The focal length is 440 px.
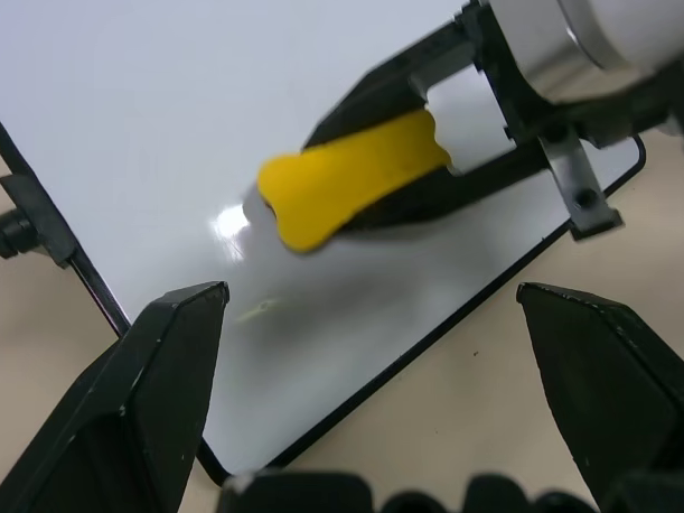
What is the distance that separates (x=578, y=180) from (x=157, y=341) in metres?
0.119

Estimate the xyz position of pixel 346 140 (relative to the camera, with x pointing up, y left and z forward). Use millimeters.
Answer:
(40, -1, 154)

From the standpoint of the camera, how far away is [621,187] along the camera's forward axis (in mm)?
233

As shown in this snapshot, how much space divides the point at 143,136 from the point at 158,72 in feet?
0.086

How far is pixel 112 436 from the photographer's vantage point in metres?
0.058

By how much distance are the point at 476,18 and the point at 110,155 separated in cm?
12.6

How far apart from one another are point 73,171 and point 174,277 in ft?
0.158

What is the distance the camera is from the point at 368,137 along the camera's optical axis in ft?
0.506

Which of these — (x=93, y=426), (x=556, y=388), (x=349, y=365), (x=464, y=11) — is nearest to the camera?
(x=93, y=426)

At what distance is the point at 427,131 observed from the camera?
156mm

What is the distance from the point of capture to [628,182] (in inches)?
9.28

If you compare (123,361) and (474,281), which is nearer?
(123,361)

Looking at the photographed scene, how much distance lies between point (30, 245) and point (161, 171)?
0.047 meters

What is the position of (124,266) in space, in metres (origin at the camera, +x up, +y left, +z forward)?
(-0.003, 0.072, 0.145)

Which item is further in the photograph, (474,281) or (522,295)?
(474,281)

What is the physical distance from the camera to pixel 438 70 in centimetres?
14.1

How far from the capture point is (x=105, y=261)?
144mm

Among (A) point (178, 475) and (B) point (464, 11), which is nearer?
(A) point (178, 475)

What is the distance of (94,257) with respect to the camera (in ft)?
0.468

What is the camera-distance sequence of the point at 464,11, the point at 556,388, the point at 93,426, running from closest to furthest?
the point at 93,426
the point at 556,388
the point at 464,11

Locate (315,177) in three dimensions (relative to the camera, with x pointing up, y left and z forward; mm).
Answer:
(27, 9, 153)

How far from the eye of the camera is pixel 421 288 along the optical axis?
0.586 ft
